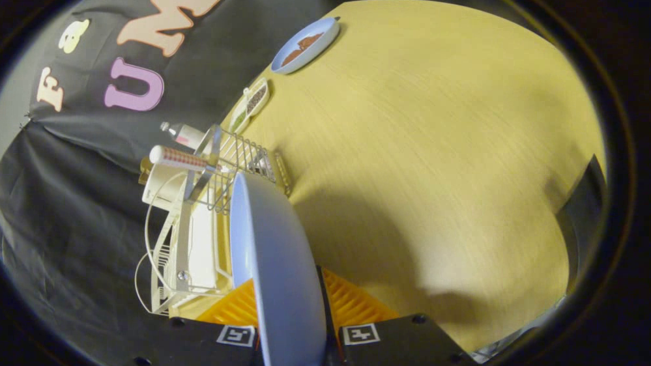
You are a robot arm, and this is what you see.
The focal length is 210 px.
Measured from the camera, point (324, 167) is 8.6 inches away.
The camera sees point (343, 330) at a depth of 2.5 inches.
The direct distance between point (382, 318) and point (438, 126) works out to 6.2 inches.
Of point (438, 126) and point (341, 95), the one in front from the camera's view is point (438, 126).
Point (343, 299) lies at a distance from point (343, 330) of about 1.3 inches.
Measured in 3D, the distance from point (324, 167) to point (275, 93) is 10.7 inches.
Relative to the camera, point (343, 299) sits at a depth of 3.8 inches.
